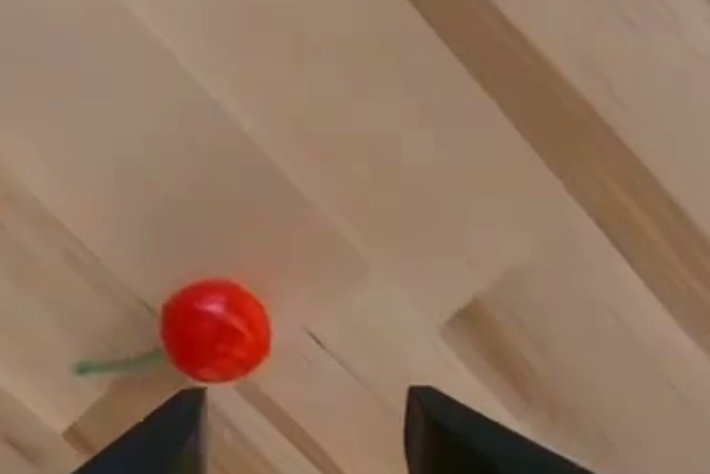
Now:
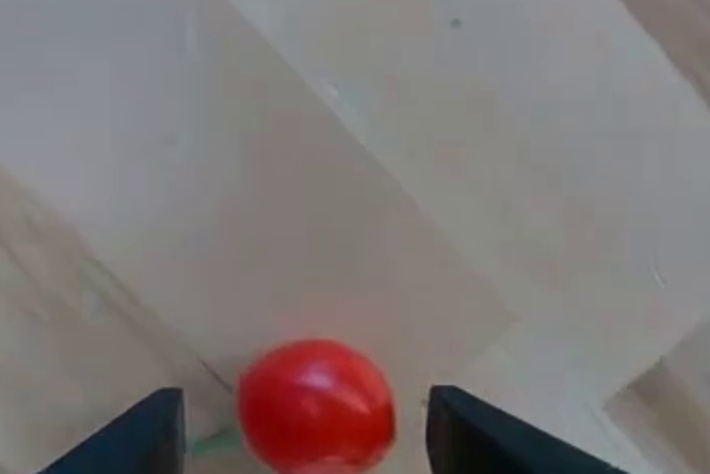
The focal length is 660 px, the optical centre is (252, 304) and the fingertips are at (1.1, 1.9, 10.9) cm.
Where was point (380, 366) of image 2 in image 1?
[261, 300]
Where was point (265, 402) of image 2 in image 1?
[180, 324]
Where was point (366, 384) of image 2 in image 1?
[252, 312]
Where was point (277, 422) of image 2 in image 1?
[188, 339]
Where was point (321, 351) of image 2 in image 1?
[218, 286]
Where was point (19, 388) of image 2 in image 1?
[3, 316]
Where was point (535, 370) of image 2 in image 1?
[384, 304]
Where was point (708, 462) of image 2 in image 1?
[515, 374]
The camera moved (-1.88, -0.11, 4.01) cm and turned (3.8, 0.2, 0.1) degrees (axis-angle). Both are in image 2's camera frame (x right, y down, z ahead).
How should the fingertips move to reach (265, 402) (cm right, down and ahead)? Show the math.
Same point in image 1: (180, 324)
Lens distortion: small
Corrected for the turn = (180, 324) rotated by (-3.8, -0.2, -0.1) degrees = (177, 368)
Parallax in x = 177 - 265 = -88 px
Pixels from centre = 177 - 252 = -75 px
Depth = (focal length * move right - pixels from centre * move ahead) / parallax = (660 * (-1.88) - (-75) * 4.01) / (-88) = (-1240.8 - (-300.75)) / (-88) = -940.05 / (-88) = 10.7 cm
Right of the camera = (x - centre x) * depth / focal length = (265 - 252) * 10.7 / 660 = 0.2 cm
Down from the camera = (y - centre y) * depth / focal length = (402 - 304) * 10.7 / 660 = 1.6 cm
Offset = (right, down, depth) - fingertips = (0.2, 1.6, 10.7) - (1.1, 1.9, 10.9) = (-0.9, -0.3, -0.2) cm
Would closing now pinch that exact spot? yes
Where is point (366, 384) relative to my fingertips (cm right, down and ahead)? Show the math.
Same point in image 1: (252, 312)
Lens distortion: small
Corrected for the turn = (252, 312) rotated by (-3.8, -0.2, -0.1) degrees = (250, 356)
Parallax in x = 250 - 366 = -116 px
Pixels from centre = 250 - 252 = -2 px
Depth = (focal length * move right - pixels from centre * move ahead) / parallax = (660 * (-1.88) - (-2) * 4.01) / (-116) = (-1240.8 - (-8.02)) / (-116) = -1232.78 / (-116) = 10.6 cm
Right of the camera = (x - centre x) * depth / focal length = (366 - 252) * 10.6 / 660 = 1.8 cm
Down from the camera = (y - centre y) * depth / focal length = (384 - 304) * 10.6 / 660 = 1.3 cm
Offset = (right, down, depth) - fingertips = (1.8, 1.3, 10.6) - (1.1, 1.9, 10.9) = (0.7, -0.6, -0.3) cm
Would closing now pinch that exact spot? yes
